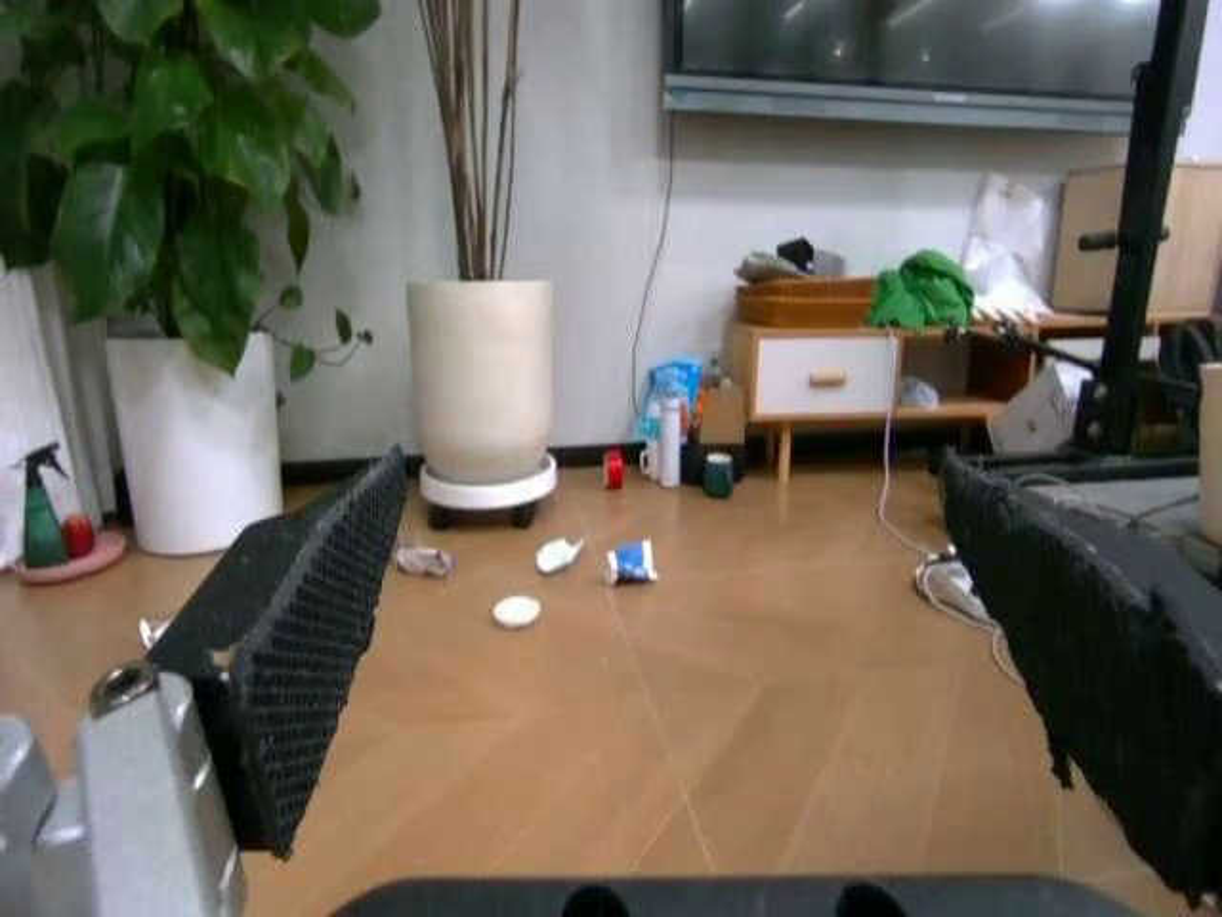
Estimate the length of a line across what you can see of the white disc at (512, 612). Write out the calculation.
Real span ≈ 9.9 cm
Edges: (491, 612), (541, 612)
Span in pixels = 541 − 491 = 50 px
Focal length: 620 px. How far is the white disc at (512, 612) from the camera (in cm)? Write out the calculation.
Distance = focal length × real span / span in pixels = 620 × 9.9 / 50 = 122.8 cm
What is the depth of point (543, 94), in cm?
195.0
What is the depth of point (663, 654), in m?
1.125
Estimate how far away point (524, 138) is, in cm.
196.4
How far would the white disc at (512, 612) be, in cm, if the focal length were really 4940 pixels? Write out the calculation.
Distance = focal length × real span / span in pixels = 4940 × 9.9 / 50 = 978.1 cm
